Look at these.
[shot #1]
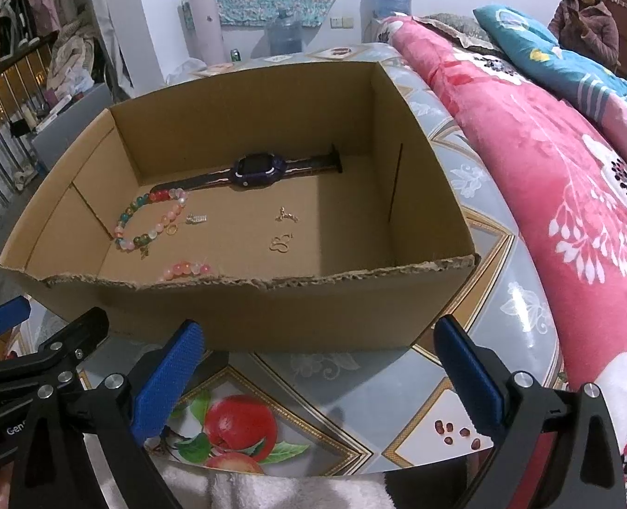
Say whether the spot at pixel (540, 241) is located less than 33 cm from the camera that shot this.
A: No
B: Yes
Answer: B
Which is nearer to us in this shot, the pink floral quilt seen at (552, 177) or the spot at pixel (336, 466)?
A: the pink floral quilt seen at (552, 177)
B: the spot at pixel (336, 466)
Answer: B
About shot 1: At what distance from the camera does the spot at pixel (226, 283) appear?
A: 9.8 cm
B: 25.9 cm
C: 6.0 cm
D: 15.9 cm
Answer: A
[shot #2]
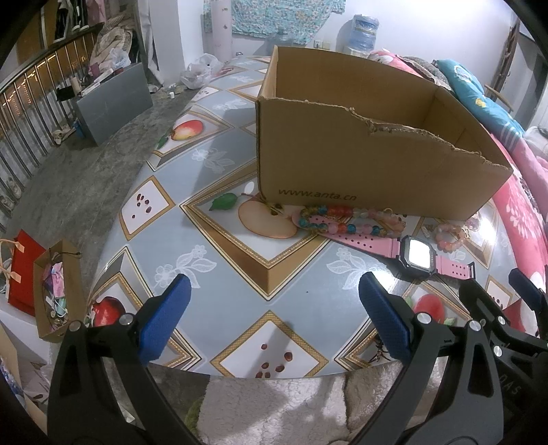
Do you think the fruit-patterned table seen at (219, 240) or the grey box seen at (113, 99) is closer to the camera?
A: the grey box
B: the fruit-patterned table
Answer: B
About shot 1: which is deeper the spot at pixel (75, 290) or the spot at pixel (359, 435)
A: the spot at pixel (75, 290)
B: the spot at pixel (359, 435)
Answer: B
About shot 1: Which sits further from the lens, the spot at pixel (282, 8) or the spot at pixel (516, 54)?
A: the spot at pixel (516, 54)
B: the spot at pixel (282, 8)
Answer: B
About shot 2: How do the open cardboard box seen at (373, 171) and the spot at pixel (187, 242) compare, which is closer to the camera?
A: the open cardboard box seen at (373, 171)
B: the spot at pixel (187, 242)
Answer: A
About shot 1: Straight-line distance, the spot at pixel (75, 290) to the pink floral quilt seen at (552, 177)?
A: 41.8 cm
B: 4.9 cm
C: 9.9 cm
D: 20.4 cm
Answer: A
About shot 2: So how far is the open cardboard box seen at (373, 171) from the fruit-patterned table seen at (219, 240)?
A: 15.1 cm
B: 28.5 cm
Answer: A
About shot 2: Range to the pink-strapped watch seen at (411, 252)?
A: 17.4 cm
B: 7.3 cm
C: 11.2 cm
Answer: A
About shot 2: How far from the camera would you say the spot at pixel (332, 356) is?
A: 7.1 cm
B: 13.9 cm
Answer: B
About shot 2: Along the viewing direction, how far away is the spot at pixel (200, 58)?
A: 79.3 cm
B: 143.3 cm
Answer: B
